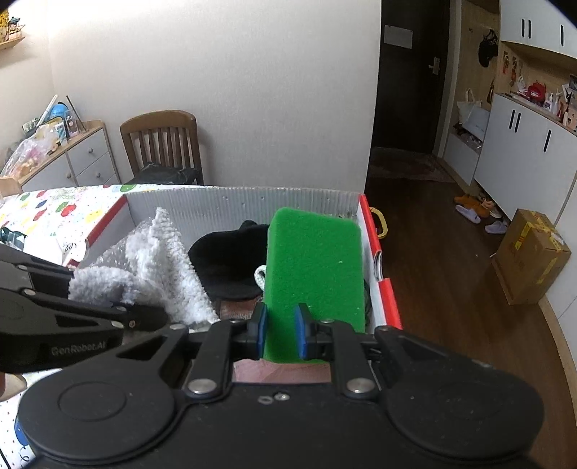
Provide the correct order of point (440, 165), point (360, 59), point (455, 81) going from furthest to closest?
point (440, 165)
point (455, 81)
point (360, 59)

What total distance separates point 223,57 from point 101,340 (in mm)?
1068

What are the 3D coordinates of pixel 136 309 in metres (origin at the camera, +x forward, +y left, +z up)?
(0.144, 0.090, -0.039)

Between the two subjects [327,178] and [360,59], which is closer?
[360,59]

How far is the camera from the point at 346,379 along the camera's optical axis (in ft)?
0.208

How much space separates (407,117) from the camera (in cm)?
219.6

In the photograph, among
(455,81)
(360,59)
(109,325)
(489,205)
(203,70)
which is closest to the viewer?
(109,325)

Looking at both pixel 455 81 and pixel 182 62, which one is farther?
pixel 455 81

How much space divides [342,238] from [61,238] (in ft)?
1.628

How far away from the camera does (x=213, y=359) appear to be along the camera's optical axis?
0.237ft

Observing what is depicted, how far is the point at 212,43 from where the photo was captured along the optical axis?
786 mm

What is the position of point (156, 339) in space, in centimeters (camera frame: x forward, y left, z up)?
(8.1, 4.4, -3.2)

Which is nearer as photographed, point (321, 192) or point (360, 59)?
point (321, 192)

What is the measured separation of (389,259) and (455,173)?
1.462 metres

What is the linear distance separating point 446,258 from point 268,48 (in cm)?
135.9

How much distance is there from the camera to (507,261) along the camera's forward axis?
1080 mm

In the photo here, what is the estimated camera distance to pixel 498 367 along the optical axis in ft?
2.614

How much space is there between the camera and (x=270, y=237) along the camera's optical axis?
169 millimetres

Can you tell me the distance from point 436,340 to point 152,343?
1161mm

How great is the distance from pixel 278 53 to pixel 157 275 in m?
0.969

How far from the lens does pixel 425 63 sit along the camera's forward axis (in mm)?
1815

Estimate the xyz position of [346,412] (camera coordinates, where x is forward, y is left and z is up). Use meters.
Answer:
(0.052, -0.014, -0.038)

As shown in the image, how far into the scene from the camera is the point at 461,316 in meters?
1.021
